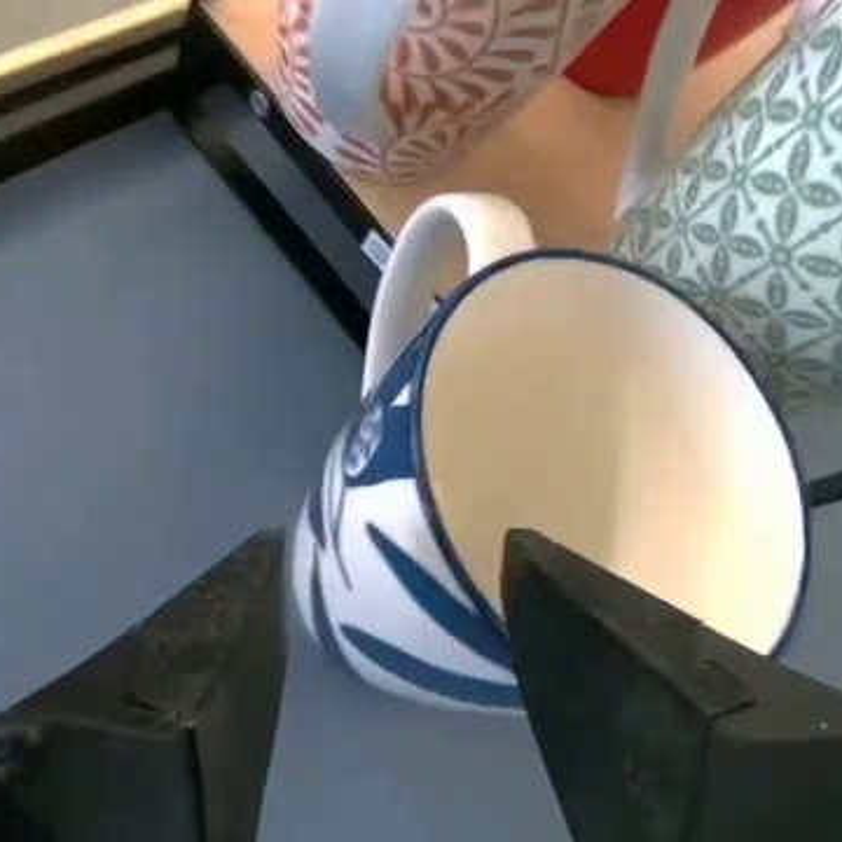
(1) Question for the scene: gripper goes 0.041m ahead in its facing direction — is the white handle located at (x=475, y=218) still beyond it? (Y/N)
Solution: Y.
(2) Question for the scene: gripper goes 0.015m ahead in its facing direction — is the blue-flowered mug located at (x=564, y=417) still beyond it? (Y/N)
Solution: Y.
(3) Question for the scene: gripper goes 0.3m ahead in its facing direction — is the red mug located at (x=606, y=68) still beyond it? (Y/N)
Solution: N.
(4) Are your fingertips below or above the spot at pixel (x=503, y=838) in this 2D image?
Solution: Above.
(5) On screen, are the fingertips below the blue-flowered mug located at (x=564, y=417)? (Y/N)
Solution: Y.
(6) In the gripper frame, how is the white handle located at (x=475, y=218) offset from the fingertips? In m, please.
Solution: Right: 0.019m, then up: 0.043m, then forward: 0.061m.
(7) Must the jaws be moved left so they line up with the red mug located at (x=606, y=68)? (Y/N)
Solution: N.
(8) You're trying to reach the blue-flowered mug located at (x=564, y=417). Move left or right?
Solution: Right.
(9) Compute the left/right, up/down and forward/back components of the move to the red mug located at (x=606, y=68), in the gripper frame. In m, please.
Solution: Right: 0.082m, then up: 0.082m, then forward: 0.182m.
